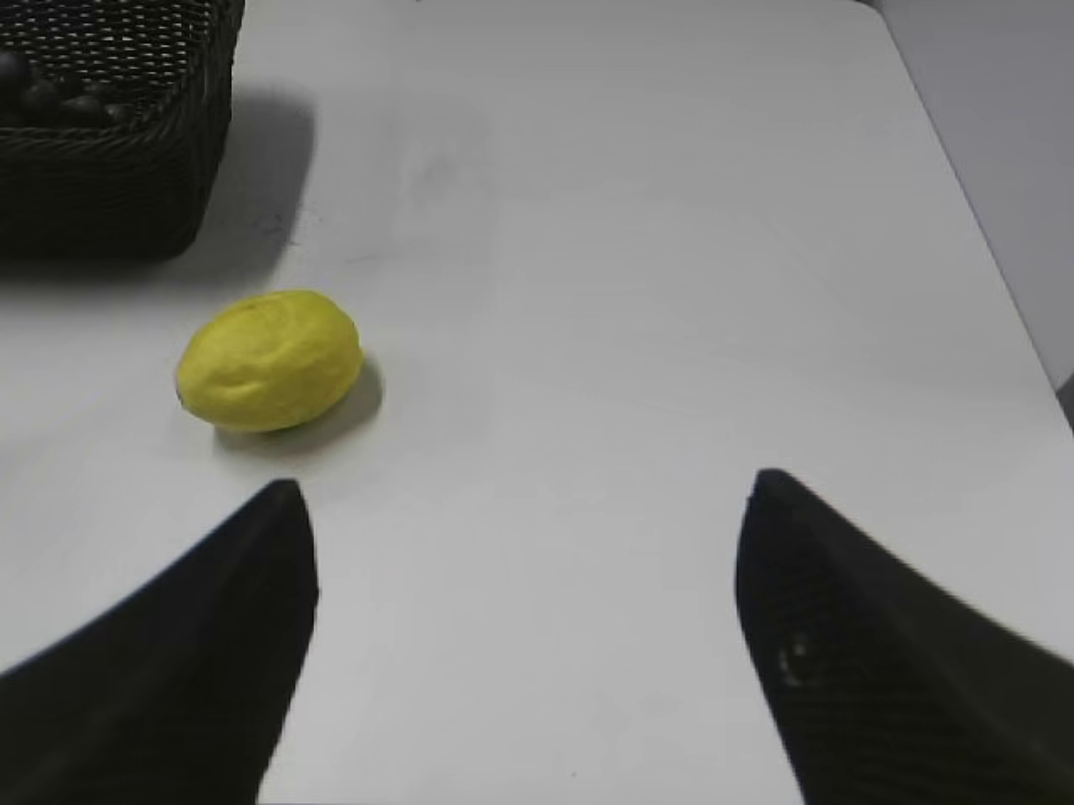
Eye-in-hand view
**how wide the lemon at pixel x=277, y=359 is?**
approximately 7.8 centimetres

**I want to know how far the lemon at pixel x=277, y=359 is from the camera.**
approximately 35.3 centimetres

